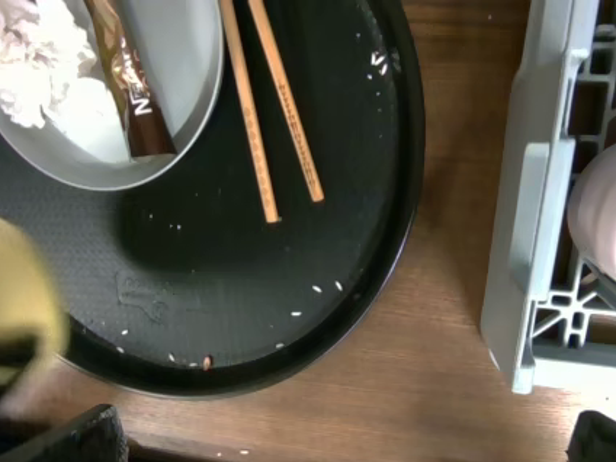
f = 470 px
Distance of the round tray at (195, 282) from the lens? about 0.34 metres
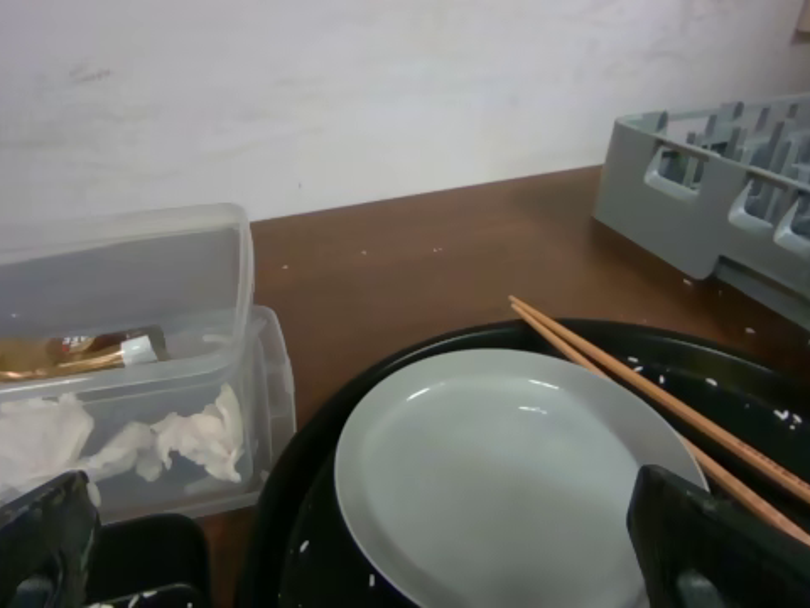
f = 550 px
Distance of the plate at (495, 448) from the lens? about 0.32 metres
